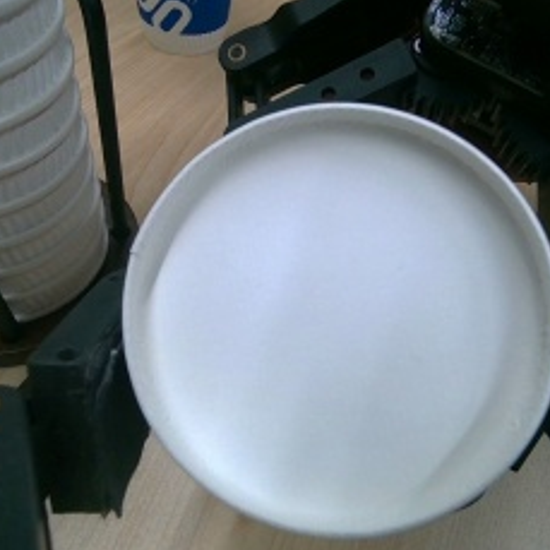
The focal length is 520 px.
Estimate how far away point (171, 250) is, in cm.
7.5
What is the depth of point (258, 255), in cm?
7.4
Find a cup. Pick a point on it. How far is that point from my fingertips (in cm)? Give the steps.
Where the fingertips would meet: at (326, 301), depth ≈ 11.4 cm
Cup: at (183, 6), depth ≈ 33.0 cm
Ahead = object depth - fingertip depth = 33.0 - 11.4 = 21.6 cm
Right of the fingertips ≈ -7.2 cm
Down from the fingertips ≈ -17.4 cm
Total distance = √(ahead² + right² + down²) = √(21.6² + (-7.2)² + (-17.4)²) = 28.7 cm
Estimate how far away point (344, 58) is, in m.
0.13
